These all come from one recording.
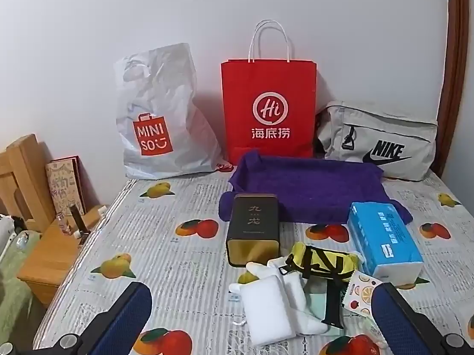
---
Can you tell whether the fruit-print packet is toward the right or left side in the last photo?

right

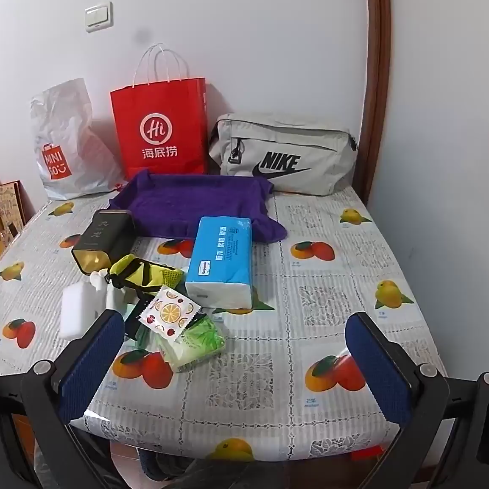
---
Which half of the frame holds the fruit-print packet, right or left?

left

